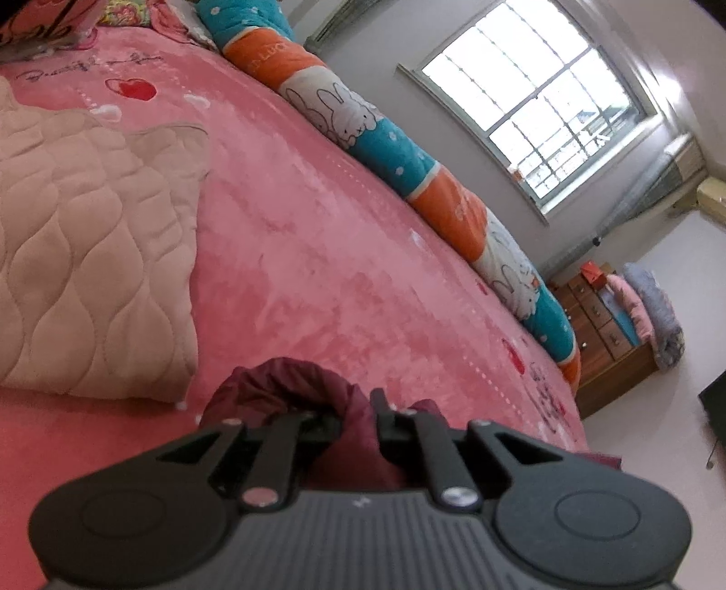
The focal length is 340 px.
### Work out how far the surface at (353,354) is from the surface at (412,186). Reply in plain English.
Somewhere around 62.9 cm.

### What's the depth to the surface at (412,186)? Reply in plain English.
Looks like 81.2 cm.

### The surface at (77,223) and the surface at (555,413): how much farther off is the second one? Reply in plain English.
52.6 cm.

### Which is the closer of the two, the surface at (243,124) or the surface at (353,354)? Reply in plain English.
Closer: the surface at (353,354)

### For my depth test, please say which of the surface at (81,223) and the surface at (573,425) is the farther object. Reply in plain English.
It's the surface at (573,425).

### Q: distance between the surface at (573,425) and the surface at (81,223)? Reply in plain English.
~97.0 cm

